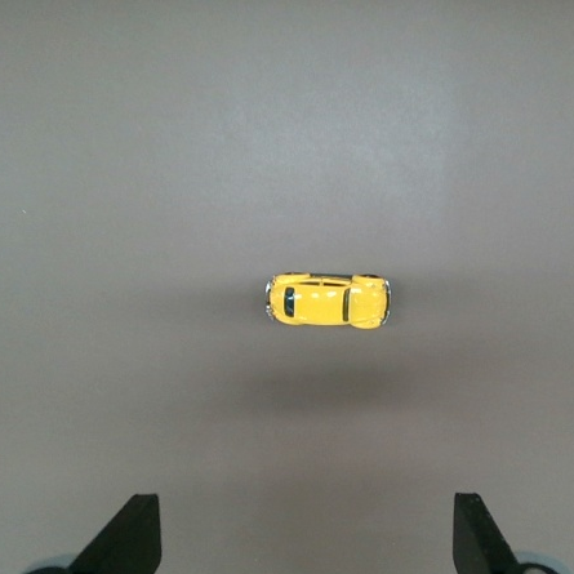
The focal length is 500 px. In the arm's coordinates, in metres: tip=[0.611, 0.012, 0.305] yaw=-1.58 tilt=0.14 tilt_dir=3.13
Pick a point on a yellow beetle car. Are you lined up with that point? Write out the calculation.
Yellow beetle car: pixel (299, 297)
Where the gripper would land: (327, 313)
Error right in the picture: about -0.023 m
Error up in the picture: about 0.014 m
Picture right, in the arm's axes = (cos(yaw), sin(yaw)) = (cos(-1.58), sin(-1.58)) = (-0.009, -1.000)
Picture up, in the arm's axes = (-sin(yaw), cos(yaw)) = (1.000, -0.009)
Move = error right * picture right + error up * picture up = -0.023 * (-0.009, -1.000) + 0.014 * (1.000, -0.009) = (0.014, 0.023) m
Target = tip + move = (0.611, 0.012) + (0.014, 0.023) = (0.625, 0.035) m
Distance to move = sqrt(0.014^2 + 0.023^2) = 0.027 m
Lined up (within 0.02 m)? 0.027 >= 0.02, so no
